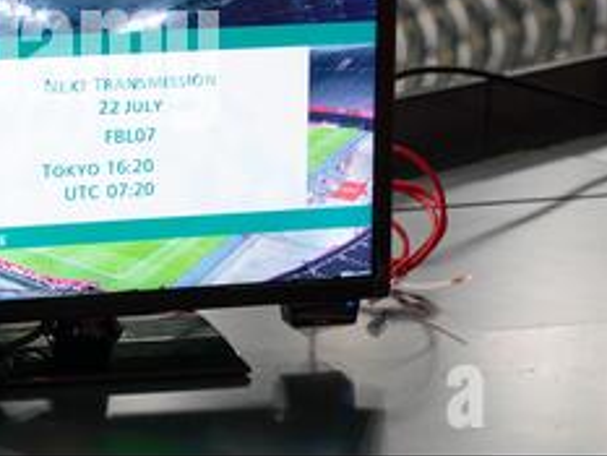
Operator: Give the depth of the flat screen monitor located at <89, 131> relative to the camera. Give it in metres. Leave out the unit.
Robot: 2.40
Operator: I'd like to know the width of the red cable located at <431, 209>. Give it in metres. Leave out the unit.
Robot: 0.06
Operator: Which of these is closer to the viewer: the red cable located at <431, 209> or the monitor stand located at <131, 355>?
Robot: monitor stand
